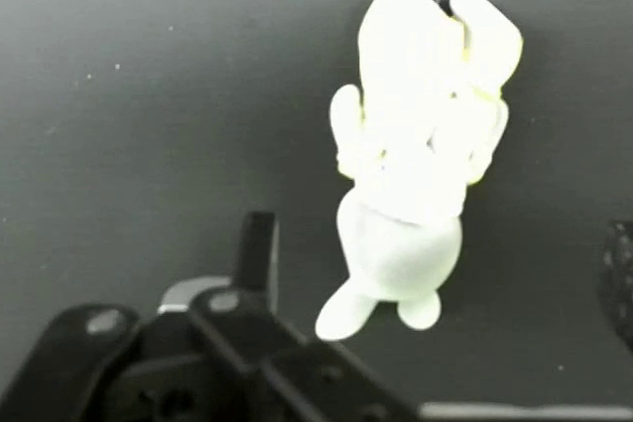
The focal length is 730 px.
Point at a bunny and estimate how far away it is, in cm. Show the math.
Location: (410, 156)
Edge pixels: (335, 144), (466, 190)
Size in pixels = √((466 - 335)² + (190 - 144)²) = 139 px
True size ≈ 3.9 cm
Distance = focal length · true size / size in pixels = 730 · 3.9 / 139 = 20.5 cm
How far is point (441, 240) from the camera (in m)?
0.20
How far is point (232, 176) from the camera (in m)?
0.22
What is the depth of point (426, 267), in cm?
20.8
